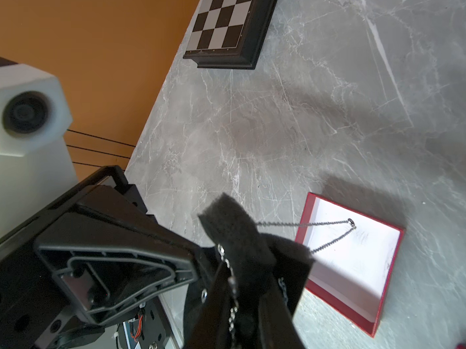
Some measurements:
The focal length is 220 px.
[request] Lateral shift needed to align the end effector with the red jewelry box at (x=350, y=273) (cm)?
[reply] Right 10.2 cm
[request] would 4 cm of forward travel leave the gripper short of the red jewelry box at (x=350, y=273)
Yes or no?
[reply] Yes
